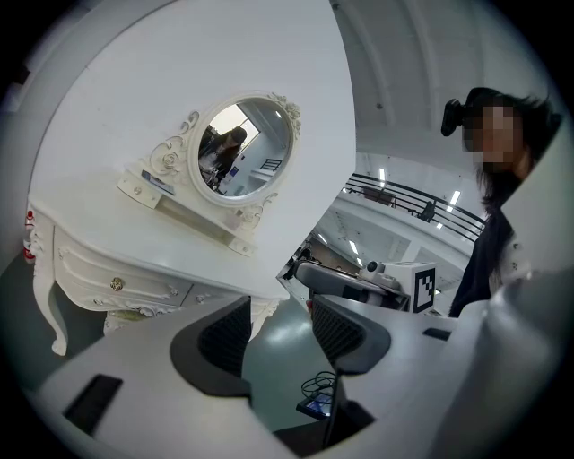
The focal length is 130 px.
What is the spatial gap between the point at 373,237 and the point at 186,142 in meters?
4.018

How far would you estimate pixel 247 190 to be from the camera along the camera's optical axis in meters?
0.752

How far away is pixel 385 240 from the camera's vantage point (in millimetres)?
2902

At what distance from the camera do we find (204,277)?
335 millimetres

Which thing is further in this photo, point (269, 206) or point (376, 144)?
point (376, 144)

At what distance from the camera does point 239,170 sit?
26.79 inches

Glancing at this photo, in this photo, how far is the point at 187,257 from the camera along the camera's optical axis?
13.83 inches

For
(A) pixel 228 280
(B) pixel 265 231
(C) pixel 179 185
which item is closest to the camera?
(A) pixel 228 280

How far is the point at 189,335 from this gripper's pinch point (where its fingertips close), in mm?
83

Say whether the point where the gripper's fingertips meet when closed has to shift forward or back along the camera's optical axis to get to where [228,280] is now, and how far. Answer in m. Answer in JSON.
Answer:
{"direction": "forward", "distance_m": 0.306}

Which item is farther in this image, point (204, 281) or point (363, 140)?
point (363, 140)

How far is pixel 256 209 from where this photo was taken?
0.786 metres

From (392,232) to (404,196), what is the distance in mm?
1178

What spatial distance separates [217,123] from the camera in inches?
19.49

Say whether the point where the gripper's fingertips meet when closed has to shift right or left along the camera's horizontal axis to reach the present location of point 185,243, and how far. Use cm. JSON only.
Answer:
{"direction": "left", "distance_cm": 35.4}

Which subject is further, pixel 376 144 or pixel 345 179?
pixel 376 144

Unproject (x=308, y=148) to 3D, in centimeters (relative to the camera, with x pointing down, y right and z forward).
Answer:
(-52.9, 14.9, 81.1)

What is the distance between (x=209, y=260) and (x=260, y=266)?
372mm

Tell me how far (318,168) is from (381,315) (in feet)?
3.432

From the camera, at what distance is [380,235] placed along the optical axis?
113.17 inches

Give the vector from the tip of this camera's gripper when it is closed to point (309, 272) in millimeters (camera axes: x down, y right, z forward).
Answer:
(-9, 17, 24)

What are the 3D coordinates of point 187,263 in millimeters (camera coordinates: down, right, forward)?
(99, -277, 330)

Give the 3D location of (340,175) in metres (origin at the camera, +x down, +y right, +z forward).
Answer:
(-0.505, 0.520, 1.184)

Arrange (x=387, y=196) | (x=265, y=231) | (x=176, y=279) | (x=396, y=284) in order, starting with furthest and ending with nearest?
(x=387, y=196)
(x=265, y=231)
(x=176, y=279)
(x=396, y=284)

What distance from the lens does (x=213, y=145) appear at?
0.536 meters

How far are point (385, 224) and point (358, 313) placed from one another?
311.4 cm

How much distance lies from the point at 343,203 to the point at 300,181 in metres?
2.789
